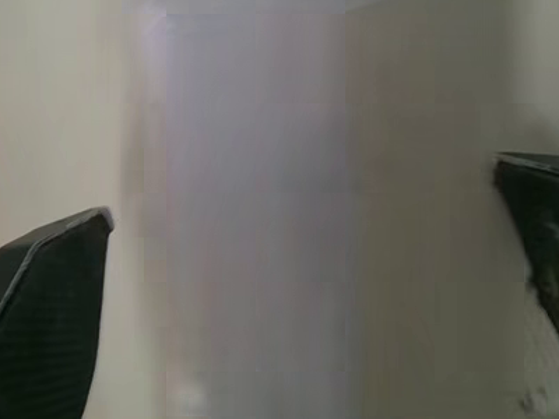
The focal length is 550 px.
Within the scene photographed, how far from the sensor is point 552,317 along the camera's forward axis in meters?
0.087

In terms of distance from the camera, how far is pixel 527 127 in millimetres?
103

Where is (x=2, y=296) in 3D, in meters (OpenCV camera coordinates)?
(-0.035, 0.011, 0.068)

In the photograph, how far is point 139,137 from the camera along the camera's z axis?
4.49 inches

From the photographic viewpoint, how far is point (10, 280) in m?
0.070

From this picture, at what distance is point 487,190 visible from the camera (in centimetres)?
10.3

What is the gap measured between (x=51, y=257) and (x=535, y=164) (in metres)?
0.074

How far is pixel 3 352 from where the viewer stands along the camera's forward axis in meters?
0.065

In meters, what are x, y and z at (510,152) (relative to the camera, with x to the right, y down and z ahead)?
(0.042, -0.010, 0.101)

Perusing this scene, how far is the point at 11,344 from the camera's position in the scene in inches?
2.61

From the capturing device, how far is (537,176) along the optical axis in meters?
0.085
